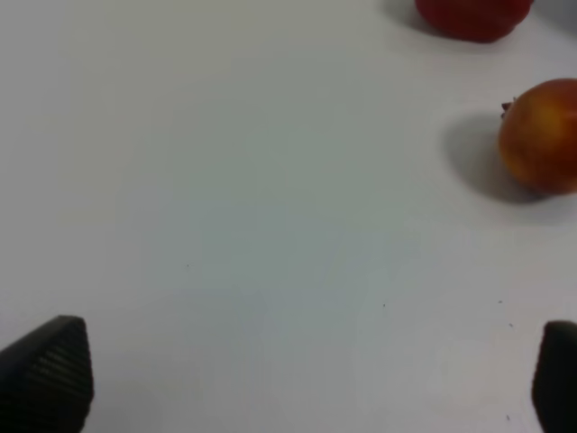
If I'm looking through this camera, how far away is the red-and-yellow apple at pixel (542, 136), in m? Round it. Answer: 0.37 m
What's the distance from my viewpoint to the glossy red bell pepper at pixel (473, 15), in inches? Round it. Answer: 19 in
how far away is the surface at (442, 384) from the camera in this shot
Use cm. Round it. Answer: 33 cm
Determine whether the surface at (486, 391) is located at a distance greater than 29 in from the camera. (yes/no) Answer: No
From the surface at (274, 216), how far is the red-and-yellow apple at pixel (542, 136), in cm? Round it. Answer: 19 cm
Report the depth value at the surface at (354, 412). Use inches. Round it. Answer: 13 in
